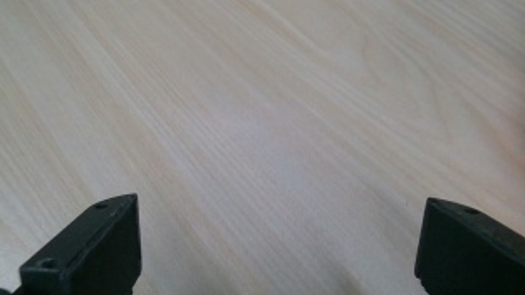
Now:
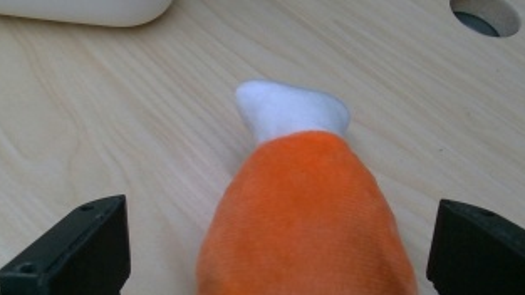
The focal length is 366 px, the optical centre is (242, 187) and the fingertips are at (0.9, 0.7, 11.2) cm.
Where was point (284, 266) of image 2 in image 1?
out of view
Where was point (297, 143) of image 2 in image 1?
out of view
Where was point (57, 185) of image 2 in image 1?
[358, 70]
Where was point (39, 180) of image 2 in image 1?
[340, 66]
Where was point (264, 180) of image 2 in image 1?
out of view
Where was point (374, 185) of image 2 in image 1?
out of view
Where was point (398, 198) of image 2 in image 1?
out of view
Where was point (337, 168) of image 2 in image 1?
out of view
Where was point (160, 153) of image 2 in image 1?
[446, 50]
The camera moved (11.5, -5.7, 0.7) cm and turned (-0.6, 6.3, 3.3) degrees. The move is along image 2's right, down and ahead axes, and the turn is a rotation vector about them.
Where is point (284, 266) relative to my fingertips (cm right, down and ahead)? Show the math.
Same point in image 1: out of view, so can't triangulate
Depth by eye ~ 10.4 cm
Right of the camera = (x - centre x) * depth / focal length = (284 - 242) * 10.4 / 366 = 1.2 cm
Down from the camera = (y - centre y) * depth / focal length = (266 - 187) * 10.4 / 366 = 2.2 cm
From the fingertips = (right, down, depth) - fingertips = (1.2, 2.2, 10.4) - (0.9, 0.7, 11.2) = (0.3, 1.5, -0.8) cm
Would the fingertips close on that exact spot? maybe
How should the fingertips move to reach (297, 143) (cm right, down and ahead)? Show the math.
Same point in image 1: out of view, so can't triangulate
Depth by eye ~ 12.9 cm
Right of the camera = (x - centre x) * depth / focal length = (297 - 242) * 12.9 / 366 = 1.9 cm
Down from the camera = (y - centre y) * depth / focal length = (143 - 187) * 12.9 / 366 = -1.6 cm
From the fingertips = (right, down, depth) - fingertips = (1.9, -1.6, 12.9) - (0.9, 0.7, 11.2) = (1.0, -2.3, 1.7) cm
Would the fingertips close on that exact spot? no
